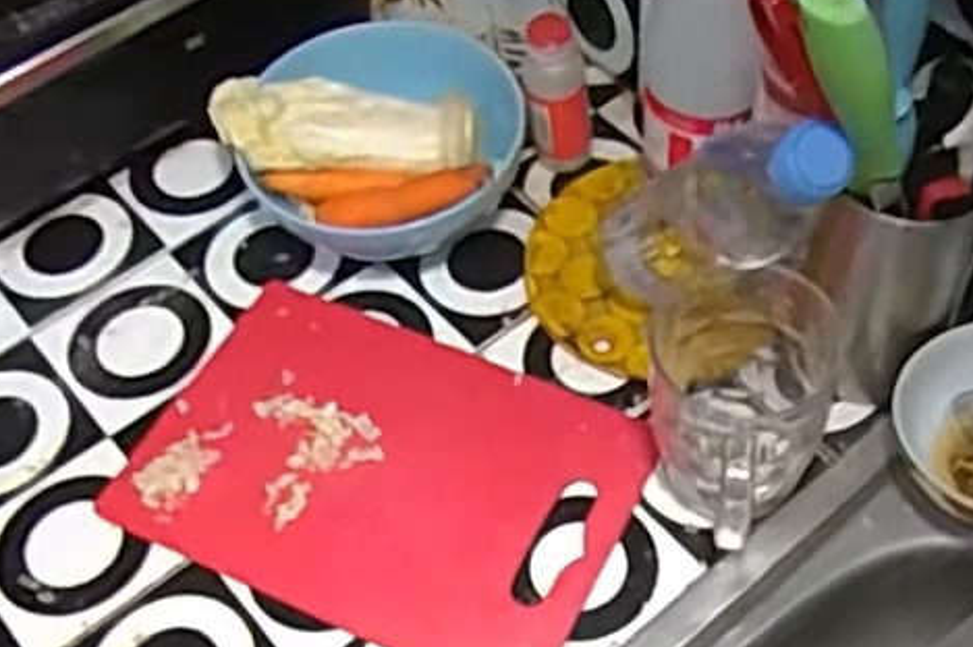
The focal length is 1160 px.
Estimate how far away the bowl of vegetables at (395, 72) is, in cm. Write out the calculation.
Edges: (233, 151), (520, 151)
Actual size ≈ 17.6 cm
Size in the image = 520 - 233 = 287 px
Depth = focal length · actual size / size in the image = 1160 · 17.6 / 287 = 71.1 cm
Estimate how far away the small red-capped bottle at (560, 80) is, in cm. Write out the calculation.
Edges: (541, 12), (571, 169)
Actual size ≈ 9.8 cm
Size in the image = √((571 - 541)² + (169 - 12)²) = 160 px
Depth = focal length · actual size / size in the image = 1160 · 9.8 / 160 = 71.0 cm
